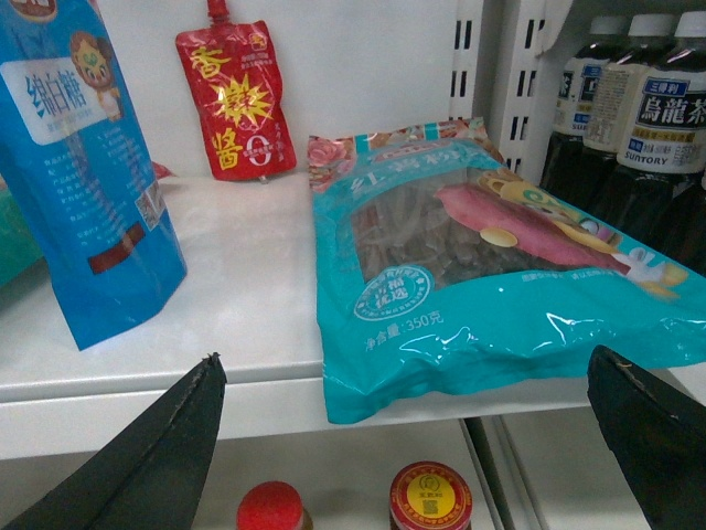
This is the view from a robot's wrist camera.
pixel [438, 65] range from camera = 47.9 cm.
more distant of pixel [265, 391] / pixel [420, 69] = Pixel [420, 69].
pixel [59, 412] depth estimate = 21.7 cm.
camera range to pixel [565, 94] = 46.2 cm.
